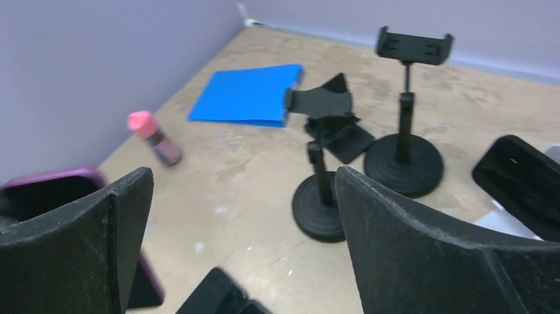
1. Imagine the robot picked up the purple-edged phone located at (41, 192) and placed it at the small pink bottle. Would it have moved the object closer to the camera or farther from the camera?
farther
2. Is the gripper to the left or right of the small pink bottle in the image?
right
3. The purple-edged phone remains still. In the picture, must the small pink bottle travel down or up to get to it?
down
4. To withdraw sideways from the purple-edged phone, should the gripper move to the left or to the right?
right
